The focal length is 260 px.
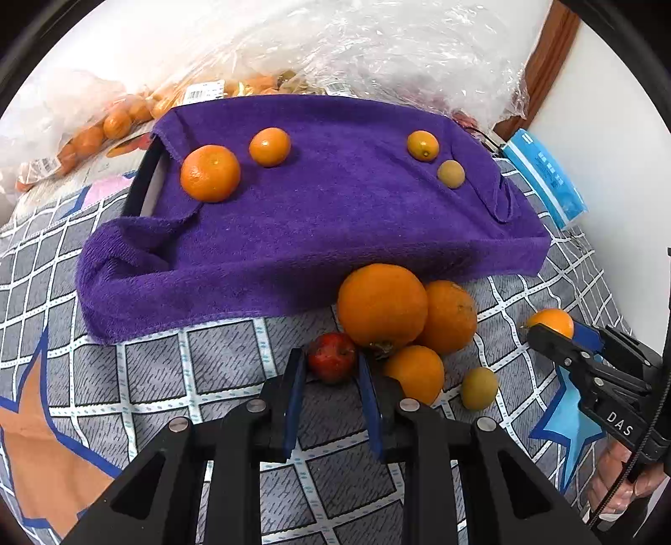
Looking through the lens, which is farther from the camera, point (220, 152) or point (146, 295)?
point (220, 152)

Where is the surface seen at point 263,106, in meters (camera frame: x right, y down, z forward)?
(-0.065, -0.178, 0.197)

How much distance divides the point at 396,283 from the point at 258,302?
0.209 feet

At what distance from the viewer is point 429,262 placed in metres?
0.13

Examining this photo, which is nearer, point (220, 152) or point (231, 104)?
point (220, 152)

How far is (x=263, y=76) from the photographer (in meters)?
0.23

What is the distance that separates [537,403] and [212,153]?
0.28 meters

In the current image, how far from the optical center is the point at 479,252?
142 mm

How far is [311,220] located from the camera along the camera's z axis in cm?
16.4

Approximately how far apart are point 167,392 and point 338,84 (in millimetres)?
329

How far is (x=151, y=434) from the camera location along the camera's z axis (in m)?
0.09

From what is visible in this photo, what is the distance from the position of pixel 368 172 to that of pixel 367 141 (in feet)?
0.18

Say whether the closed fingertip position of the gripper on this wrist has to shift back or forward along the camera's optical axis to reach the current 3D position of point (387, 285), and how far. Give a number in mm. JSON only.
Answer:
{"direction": "back", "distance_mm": 25}

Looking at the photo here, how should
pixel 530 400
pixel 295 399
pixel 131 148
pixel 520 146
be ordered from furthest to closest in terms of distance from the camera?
pixel 520 146 → pixel 131 148 → pixel 530 400 → pixel 295 399

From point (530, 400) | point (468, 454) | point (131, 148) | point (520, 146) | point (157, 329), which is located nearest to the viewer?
point (468, 454)

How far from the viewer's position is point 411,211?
7.41 inches

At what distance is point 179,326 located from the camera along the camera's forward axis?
0.386ft

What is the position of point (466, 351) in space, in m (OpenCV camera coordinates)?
(0.085, 0.038, 0.144)

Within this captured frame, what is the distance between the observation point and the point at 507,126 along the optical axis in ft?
1.41

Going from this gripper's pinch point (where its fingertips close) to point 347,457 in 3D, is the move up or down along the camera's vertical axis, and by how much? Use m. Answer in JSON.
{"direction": "down", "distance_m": 0.044}

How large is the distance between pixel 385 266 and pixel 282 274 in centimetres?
4.5

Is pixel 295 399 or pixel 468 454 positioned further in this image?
pixel 295 399

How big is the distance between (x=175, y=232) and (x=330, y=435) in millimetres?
143

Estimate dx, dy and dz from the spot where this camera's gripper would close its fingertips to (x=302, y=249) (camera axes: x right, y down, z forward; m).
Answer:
(-0.017, -0.059, 0.020)

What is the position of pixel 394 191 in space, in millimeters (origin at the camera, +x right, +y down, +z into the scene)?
(51, -81, 196)

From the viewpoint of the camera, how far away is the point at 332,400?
118 mm

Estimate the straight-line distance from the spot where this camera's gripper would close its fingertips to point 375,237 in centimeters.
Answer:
8.4
